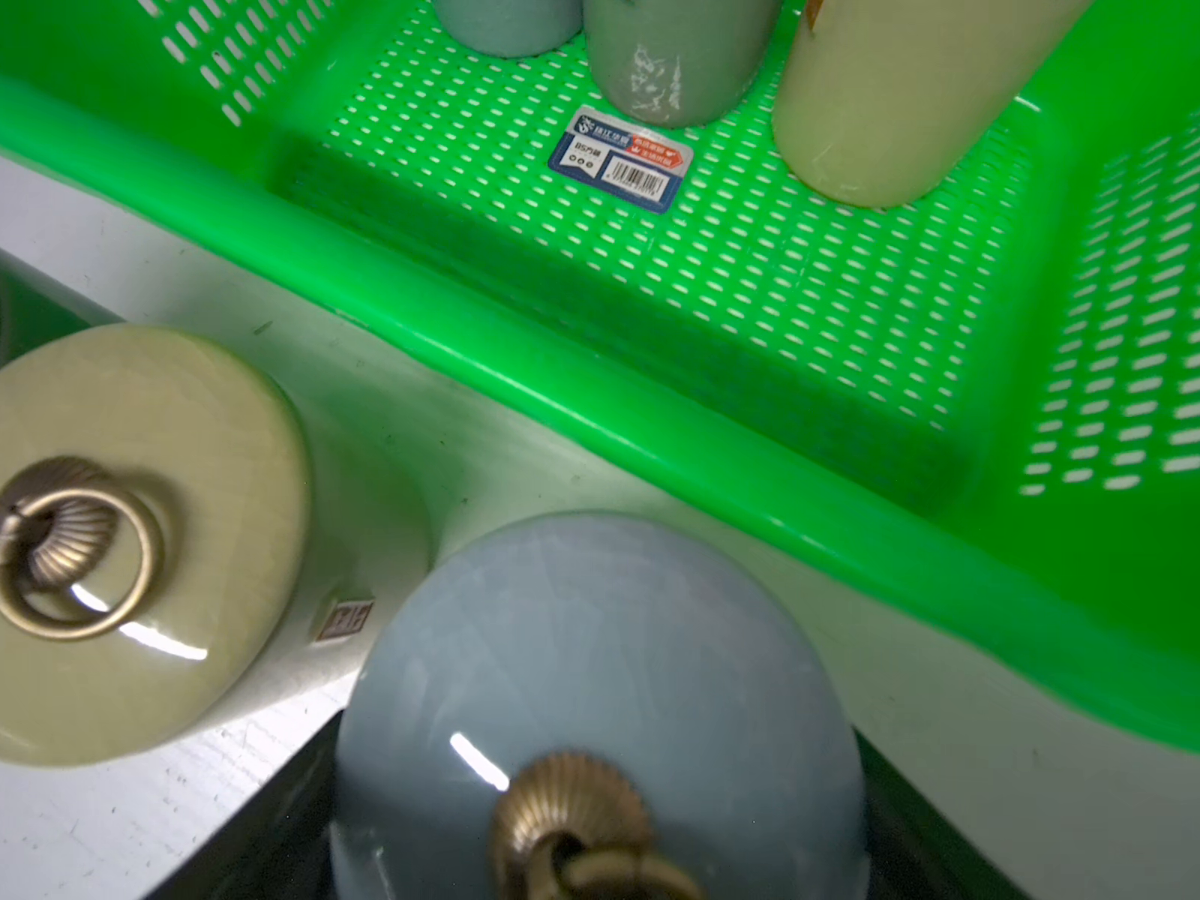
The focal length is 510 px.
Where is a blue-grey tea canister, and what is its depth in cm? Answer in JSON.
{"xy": [532, 754], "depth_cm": 6.5}
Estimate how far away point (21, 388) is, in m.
0.10
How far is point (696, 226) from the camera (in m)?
0.21
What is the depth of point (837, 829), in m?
0.07
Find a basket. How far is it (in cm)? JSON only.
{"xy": [973, 391], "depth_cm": 18.9}
